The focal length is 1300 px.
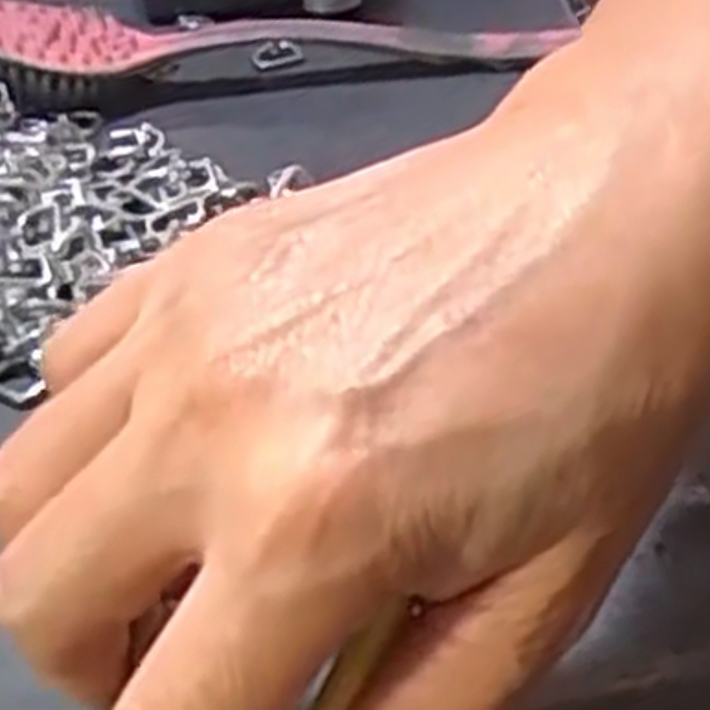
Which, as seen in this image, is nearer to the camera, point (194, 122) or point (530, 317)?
point (530, 317)

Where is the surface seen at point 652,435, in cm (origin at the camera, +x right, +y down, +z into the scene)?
(4.2, 1.1, 18.8)

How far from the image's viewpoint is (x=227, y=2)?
23.92 inches

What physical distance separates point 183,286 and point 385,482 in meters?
0.052

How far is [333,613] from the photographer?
17.7cm

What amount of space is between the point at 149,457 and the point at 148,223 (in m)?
0.254

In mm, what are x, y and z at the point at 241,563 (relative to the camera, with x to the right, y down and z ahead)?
(-15, 27, 177)

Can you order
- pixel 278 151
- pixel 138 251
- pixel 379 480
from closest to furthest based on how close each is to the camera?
pixel 379 480 < pixel 138 251 < pixel 278 151

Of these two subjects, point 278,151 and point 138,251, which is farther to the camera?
point 278,151

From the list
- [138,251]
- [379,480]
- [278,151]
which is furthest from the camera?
[278,151]

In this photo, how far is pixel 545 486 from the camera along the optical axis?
0.596ft

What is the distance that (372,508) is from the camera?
6.87 inches

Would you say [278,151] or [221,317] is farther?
[278,151]

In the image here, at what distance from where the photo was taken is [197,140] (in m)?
0.497

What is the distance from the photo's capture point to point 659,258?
189 mm

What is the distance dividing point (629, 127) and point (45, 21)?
15.15 inches

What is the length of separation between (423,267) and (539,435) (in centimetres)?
3.0

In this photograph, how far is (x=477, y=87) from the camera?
1.685 ft

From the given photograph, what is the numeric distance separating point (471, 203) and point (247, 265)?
0.118 feet

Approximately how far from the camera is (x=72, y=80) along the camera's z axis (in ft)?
1.668

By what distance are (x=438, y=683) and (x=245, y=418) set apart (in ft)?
0.159

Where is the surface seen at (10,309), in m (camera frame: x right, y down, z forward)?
(-0.102, -0.013, 0.382)

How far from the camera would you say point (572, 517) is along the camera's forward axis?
18.6 centimetres
